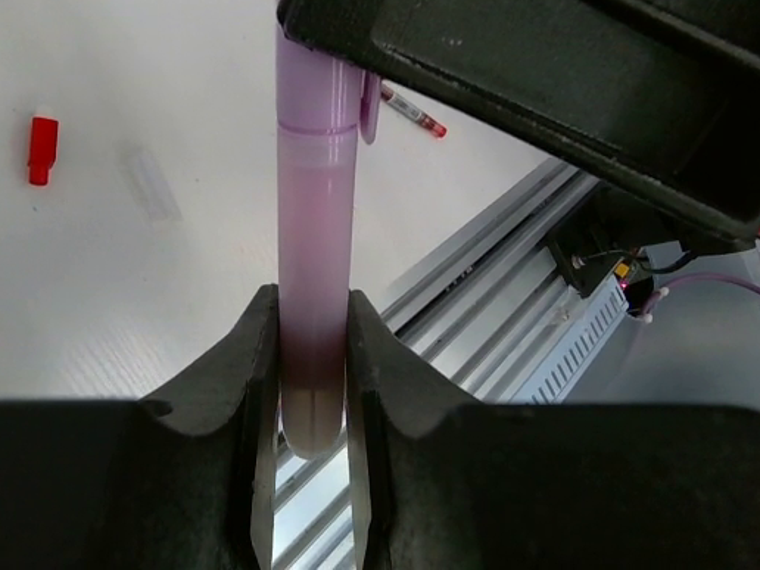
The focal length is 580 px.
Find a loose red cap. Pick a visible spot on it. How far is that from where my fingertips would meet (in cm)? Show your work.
Where the fingertips would meet: at (317, 296), depth ≈ 14.9 cm
Loose red cap: at (43, 146), depth ≈ 28.8 cm
Ahead = object depth - fingertip depth = 28.8 - 14.9 = 13.9 cm
Right of the fingertips ≈ -14.0 cm
Down from the fingertips ≈ -5.7 cm
Straight-line distance = sqrt(ahead^2 + right^2 + down^2) = sqrt(13.9^2 + (-14.0)^2 + (-5.7)^2) = 20.5 cm
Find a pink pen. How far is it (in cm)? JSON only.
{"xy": [318, 233], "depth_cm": 10.2}
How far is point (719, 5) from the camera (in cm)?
8.4
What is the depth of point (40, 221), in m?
0.29
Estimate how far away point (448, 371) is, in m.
0.42
